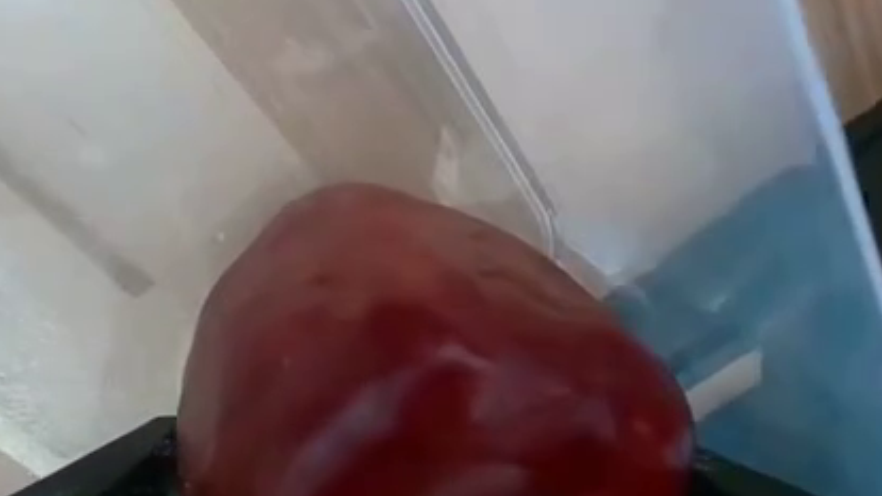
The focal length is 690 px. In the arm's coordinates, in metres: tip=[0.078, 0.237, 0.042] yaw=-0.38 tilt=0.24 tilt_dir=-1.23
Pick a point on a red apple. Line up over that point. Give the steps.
Red apple: pixel (427, 445)
Going straight down, the gripper lands at: (407, 451)
Error right in the image ≈ -0.006 m (measured in the arm's xy plane; from this camera angle, the point appears right of the landing spot)
Error up in the image ≈ 0.024 m
Image right, in the arm's axes = (cos(yaw), sin(yaw)) = (cos(-0.38), sin(-0.38)) = (0.929, -0.371)
Image up, in the arm's axes = (-sin(yaw), cos(yaw)) = (0.371, 0.929)
Move = error right * image right + error up * image up = -0.006 * (0.929, -0.371) + 0.024 * (0.371, 0.929) = (0.003, 0.025) m
Target = tip + move = (0.078, 0.237) + (0.003, 0.025) = (0.081, 0.262) m
Length of the move = sqrt(0.003^2 + 0.025^2) = 0.025 m
Lined up already (within 0.02 m)? 0.025 >= 0.02, so no
